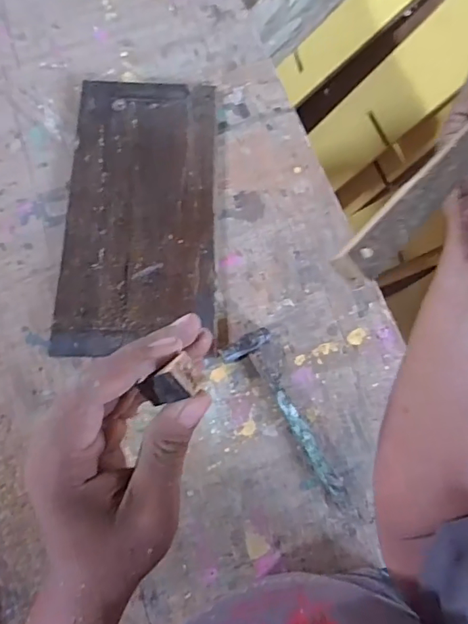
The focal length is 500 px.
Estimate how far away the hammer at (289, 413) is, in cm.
66.7
